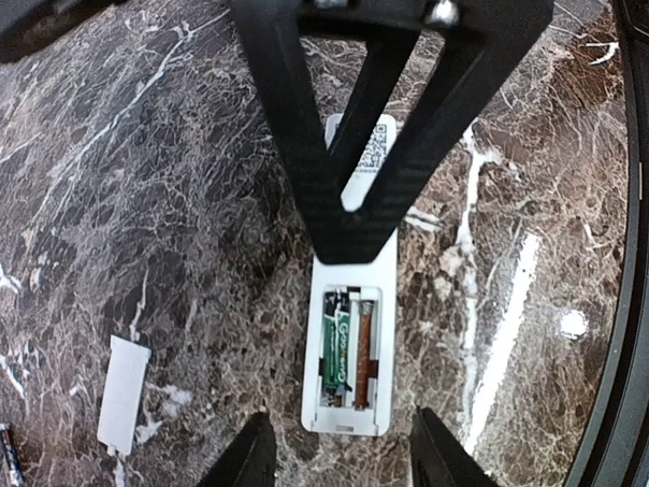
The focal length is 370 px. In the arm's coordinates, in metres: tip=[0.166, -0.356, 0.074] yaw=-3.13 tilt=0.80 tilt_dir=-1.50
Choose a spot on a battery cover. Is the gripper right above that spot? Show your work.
Battery cover: pixel (124, 391)
Going straight down, the gripper lands at: (350, 410)
Error right in the image ≈ -0.119 m
Error up in the image ≈ -0.002 m
Image right, in the arm's axes = (cos(yaw), sin(yaw)) = (cos(-3.13), sin(-3.13)) = (-1.000, -0.012)
Image up, in the arm's axes = (-sin(yaw), cos(yaw)) = (0.012, -1.000)
Move = error right × image right + error up × image up = -0.119 × (-1.000, -0.012) + (-0.002) × (0.012, -1.000) = (0.119, 0.003) m
Target = tip + move = (0.166, -0.356) + (0.119, 0.003) = (0.285, -0.353) m
Distance to move = √(0.119² + 0.003²) = 0.119 m
Lined up (within 0.02 m)? 0.119 ≥ 0.02, so no
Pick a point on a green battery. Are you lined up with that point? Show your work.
Green battery: pixel (339, 343)
Going straight down, the gripper lands at: (350, 410)
Error right in the image ≈ -0.004 m
Error up in the image ≈ 0.028 m
Image right, in the arm's axes = (cos(yaw), sin(yaw)) = (cos(-3.13), sin(-3.13)) = (-1.000, -0.012)
Image up, in the arm's axes = (-sin(yaw), cos(yaw)) = (0.012, -1.000)
Move = error right × image right + error up × image up = -0.004 × (-1.000, -0.012) + 0.028 × (0.012, -1.000) = (0.004, -0.028) m
Target = tip + move = (0.166, -0.356) + (0.004, -0.028) = (0.170, -0.384) m
Distance to move = √(0.004² + (-0.028)²) = 0.028 m
Lined up (within 0.02 m)? 0.028 ≥ 0.02, so no
